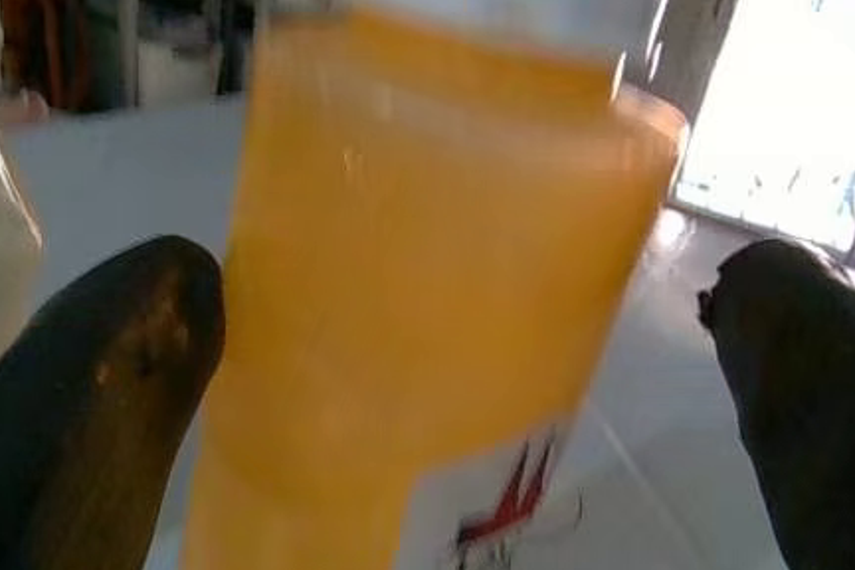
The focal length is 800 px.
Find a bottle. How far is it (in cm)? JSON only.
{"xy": [454, 181], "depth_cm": 8.2}
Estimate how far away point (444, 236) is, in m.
0.09
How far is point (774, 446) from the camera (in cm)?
8.4
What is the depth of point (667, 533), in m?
0.26
